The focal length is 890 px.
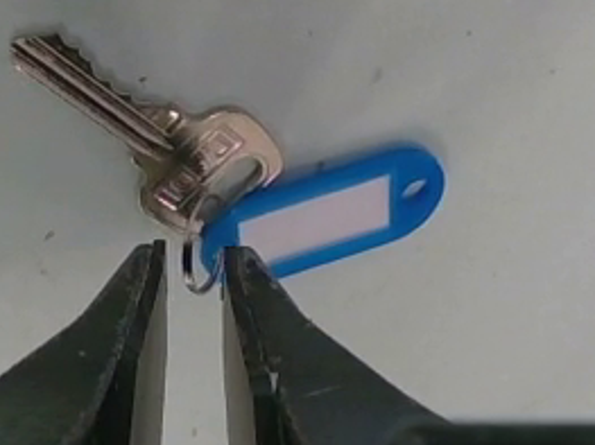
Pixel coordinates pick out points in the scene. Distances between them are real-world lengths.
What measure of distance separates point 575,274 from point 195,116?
0.355 ft

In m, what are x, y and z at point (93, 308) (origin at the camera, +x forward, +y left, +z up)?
(0.110, 0.026, -0.011)

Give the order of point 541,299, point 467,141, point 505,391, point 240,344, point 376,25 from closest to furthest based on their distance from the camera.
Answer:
point 240,344, point 376,25, point 467,141, point 541,299, point 505,391

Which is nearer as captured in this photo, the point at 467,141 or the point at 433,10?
the point at 433,10

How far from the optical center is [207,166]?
15.3cm

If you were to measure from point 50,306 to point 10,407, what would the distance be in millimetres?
86

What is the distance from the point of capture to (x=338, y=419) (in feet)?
0.259

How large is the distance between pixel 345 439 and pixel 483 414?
0.173 meters

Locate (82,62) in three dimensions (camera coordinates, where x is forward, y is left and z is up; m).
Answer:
(0.134, 0.033, 0.025)

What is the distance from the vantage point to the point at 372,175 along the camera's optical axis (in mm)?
167

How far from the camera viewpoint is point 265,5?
0.462 ft

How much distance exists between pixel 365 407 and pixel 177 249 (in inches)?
3.47

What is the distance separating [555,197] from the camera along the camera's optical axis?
0.195 metres

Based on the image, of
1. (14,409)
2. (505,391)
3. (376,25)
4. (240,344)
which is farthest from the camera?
(505,391)

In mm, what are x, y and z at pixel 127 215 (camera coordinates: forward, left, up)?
(157, 31, 1)

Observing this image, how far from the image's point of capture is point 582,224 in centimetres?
20.3

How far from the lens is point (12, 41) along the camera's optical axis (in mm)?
128

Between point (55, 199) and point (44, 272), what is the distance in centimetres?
1.6

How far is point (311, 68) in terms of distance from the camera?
0.497ft

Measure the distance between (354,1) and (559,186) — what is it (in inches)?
2.81

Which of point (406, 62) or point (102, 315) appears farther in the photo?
point (406, 62)

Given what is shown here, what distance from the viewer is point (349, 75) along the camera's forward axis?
0.510 feet
